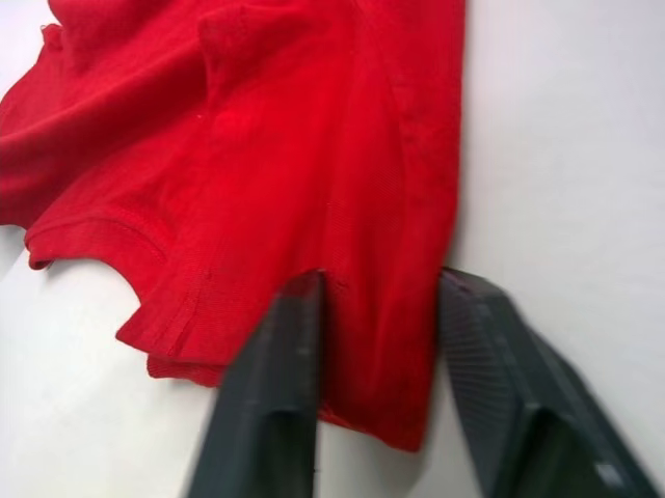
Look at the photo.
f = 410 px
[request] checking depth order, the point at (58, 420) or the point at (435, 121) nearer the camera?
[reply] the point at (435, 121)
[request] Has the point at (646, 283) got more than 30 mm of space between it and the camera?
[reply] yep
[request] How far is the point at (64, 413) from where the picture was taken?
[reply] ~169 mm
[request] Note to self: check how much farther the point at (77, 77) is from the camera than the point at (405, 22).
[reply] ~108 mm
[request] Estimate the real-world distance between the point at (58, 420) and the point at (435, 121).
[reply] ~188 mm
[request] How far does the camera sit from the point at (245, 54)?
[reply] ~140 mm
